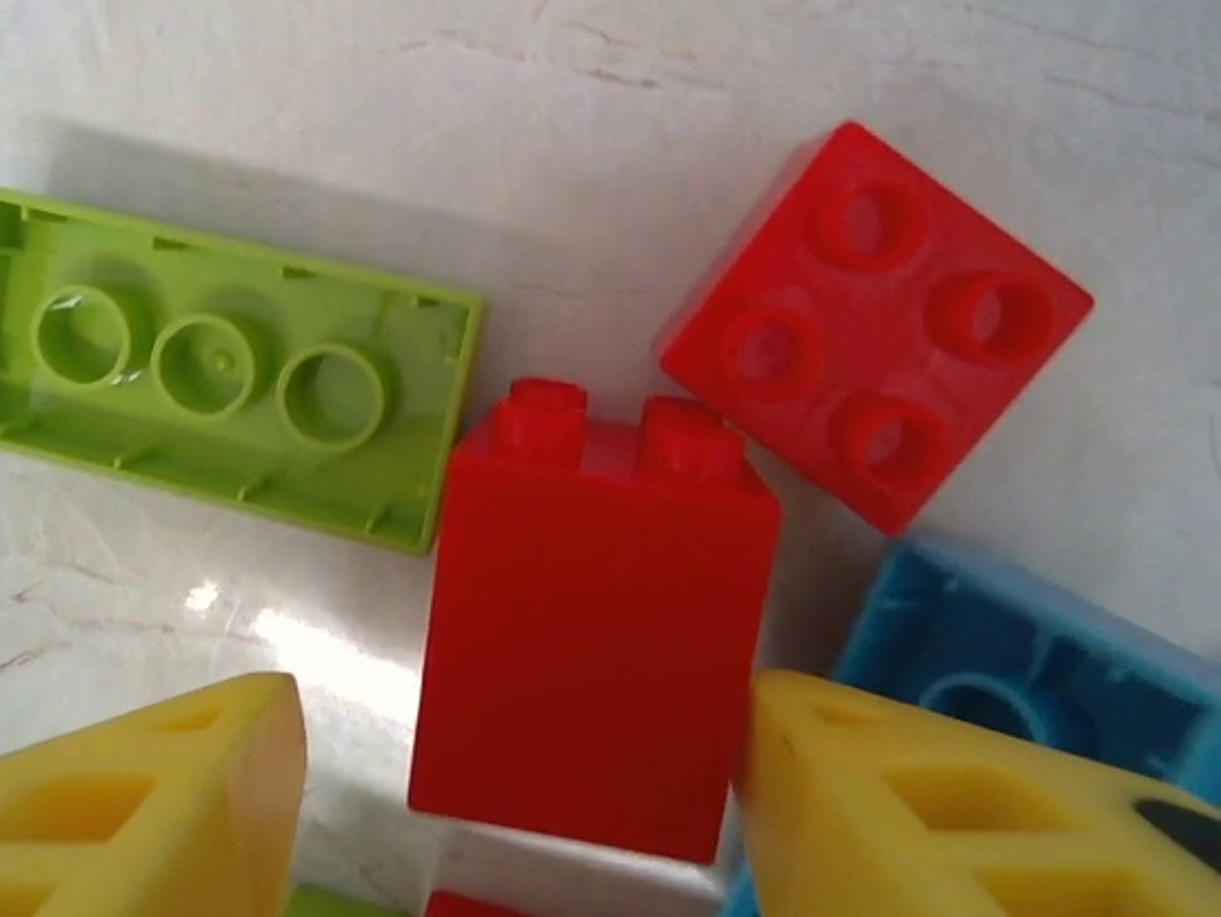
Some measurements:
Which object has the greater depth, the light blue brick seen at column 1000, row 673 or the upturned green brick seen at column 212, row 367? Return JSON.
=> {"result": "upturned green brick"}
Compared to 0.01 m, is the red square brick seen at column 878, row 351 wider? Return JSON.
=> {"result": true}
